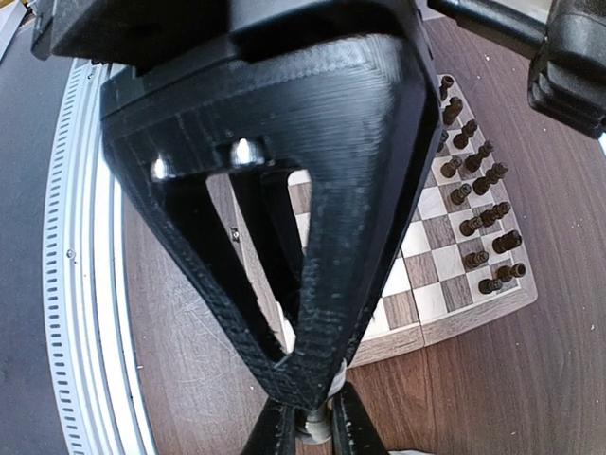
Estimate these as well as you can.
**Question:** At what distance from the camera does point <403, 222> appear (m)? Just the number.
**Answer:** 0.075

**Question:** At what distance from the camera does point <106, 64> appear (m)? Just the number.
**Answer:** 0.388

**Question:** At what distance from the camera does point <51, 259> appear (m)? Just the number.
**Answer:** 0.304

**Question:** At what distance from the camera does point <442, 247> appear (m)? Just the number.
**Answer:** 0.290

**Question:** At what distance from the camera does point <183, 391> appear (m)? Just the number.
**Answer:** 0.275

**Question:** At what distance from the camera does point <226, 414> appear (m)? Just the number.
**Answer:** 0.270

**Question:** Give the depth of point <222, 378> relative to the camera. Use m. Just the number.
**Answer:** 0.280

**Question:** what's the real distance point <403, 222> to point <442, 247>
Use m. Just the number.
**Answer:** 0.240

